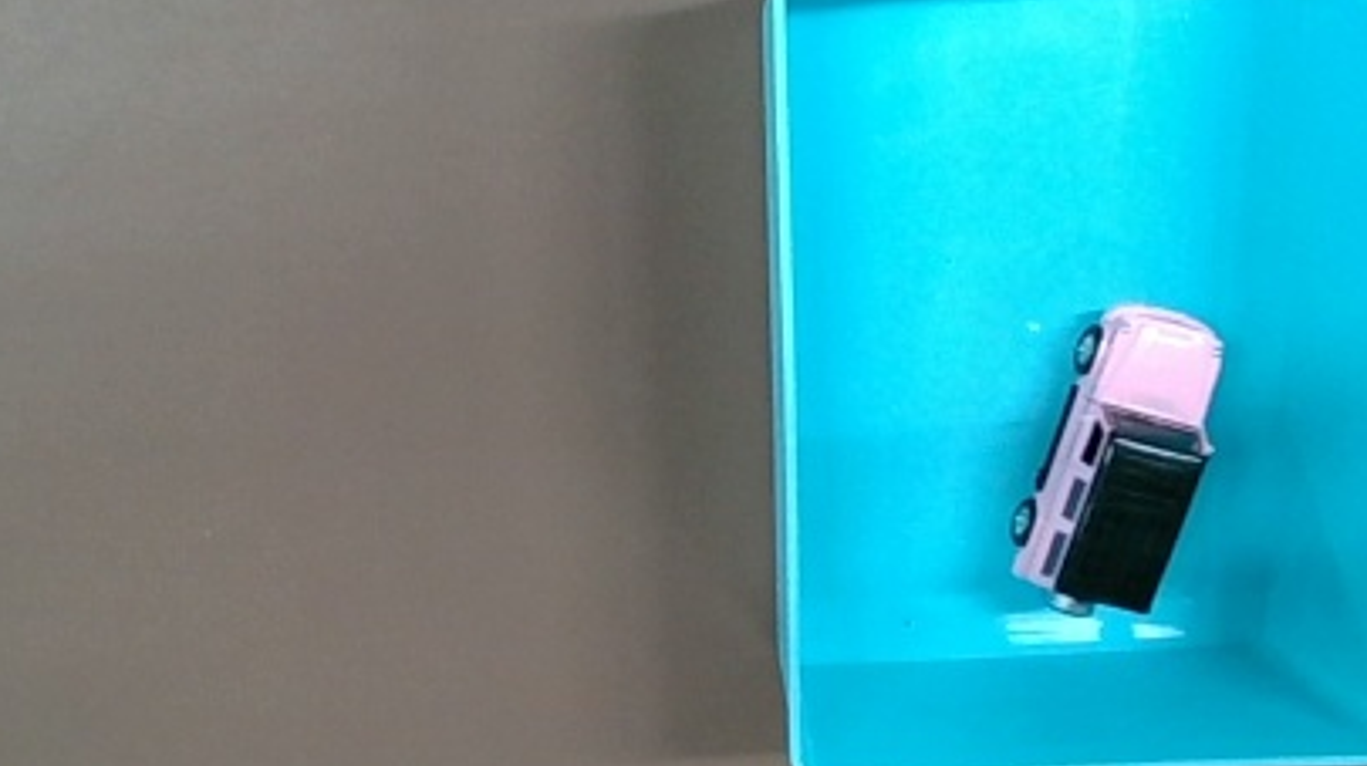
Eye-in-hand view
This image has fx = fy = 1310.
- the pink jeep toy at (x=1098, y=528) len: 12.0 cm
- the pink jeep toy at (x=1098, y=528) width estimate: 5.3 cm
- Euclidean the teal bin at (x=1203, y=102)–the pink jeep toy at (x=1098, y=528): 16.7 cm
